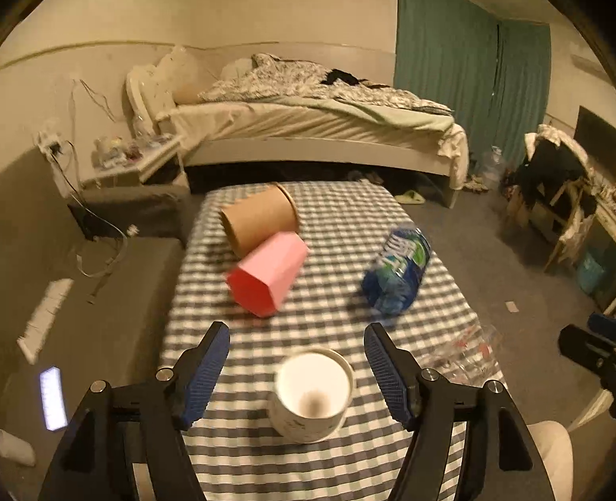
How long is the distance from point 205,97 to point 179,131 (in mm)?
274

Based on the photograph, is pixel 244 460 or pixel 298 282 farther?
pixel 298 282

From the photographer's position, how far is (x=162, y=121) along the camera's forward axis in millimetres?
1129

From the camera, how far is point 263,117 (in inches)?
46.99

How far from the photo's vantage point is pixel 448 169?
54.25 inches

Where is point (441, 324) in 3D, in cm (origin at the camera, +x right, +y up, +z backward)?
(17.1, -9.1, -26.9)

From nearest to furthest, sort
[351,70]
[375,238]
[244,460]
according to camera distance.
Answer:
[244,460] < [375,238] < [351,70]

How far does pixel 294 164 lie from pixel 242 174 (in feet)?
1.156

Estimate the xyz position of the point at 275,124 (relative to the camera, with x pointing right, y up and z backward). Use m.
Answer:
(-0.174, 0.698, -1.223)

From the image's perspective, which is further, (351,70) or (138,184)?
(351,70)

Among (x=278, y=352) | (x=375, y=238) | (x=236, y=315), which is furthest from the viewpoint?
(x=375, y=238)

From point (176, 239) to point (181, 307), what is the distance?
1.713 ft

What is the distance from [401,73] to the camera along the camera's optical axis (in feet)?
7.181

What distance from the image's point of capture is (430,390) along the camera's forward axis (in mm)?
65

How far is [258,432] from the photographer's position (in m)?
0.170

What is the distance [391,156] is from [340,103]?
42.9 cm

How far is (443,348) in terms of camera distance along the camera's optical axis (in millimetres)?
242

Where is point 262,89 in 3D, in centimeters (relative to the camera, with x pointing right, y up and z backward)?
(-25.2, 94.3, -119.2)

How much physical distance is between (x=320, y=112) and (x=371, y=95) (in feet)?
1.220

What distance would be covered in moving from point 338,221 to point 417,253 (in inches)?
6.98

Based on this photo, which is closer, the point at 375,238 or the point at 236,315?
the point at 236,315

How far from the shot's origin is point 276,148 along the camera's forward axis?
1.293m

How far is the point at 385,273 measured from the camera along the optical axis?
0.248m
